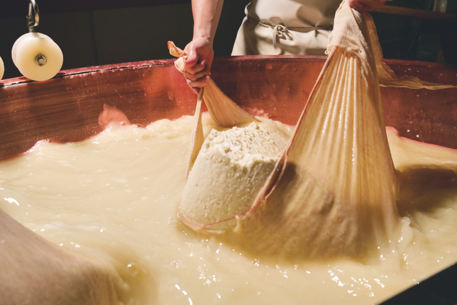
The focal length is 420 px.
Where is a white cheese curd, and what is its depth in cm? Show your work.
Position in the image: (230, 173)
Edge pixels: (189, 220), (266, 130)
Span in pixels = sqrt((266 - 189)^2 + (220 - 130)^2) = 118 px
True span ≈ 23.0 cm
Depth = focal length * true span / span in pixels = 420 * 23.0 / 118 = 81.9 cm
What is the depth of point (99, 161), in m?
1.133
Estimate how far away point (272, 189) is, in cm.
76.9
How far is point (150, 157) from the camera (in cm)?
115.2
